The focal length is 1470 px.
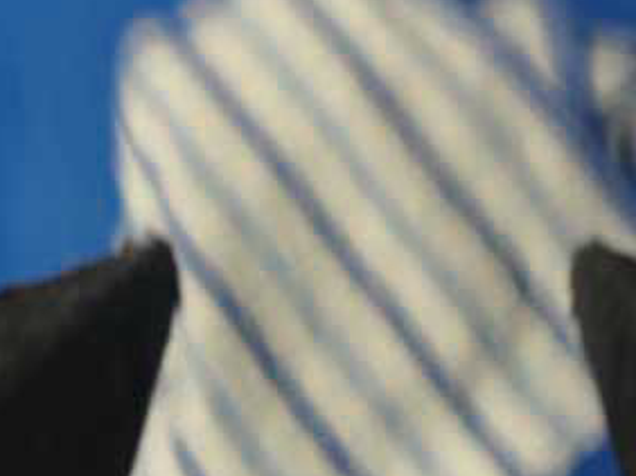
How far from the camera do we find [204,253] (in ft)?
0.984

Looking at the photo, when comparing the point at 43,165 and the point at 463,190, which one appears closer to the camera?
the point at 463,190

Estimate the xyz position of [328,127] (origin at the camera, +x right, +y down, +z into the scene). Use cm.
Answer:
(0.2, -2.3, 30.2)

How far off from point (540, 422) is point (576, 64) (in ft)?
0.245

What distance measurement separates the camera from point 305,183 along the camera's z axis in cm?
30.1

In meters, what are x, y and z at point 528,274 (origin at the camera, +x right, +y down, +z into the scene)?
(0.043, 0.007, 0.297)

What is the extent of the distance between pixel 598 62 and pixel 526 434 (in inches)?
3.10

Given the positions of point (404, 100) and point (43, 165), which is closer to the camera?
point (404, 100)

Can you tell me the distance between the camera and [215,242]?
11.84 inches

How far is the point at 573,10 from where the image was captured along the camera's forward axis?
360 mm

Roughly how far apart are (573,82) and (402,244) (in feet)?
0.159

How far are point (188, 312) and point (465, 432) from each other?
6.2 cm

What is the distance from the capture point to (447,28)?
30.4cm

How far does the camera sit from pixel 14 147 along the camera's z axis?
14.48 inches

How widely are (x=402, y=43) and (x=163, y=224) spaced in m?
0.063

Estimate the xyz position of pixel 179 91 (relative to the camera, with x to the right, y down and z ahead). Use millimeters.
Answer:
(-30, -32, 318)

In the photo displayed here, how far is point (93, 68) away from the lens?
37.2 centimetres

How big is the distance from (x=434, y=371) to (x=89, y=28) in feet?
0.453

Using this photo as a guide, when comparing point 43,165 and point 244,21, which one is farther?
point 43,165

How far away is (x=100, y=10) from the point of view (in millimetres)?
376

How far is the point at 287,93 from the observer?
1.005 feet
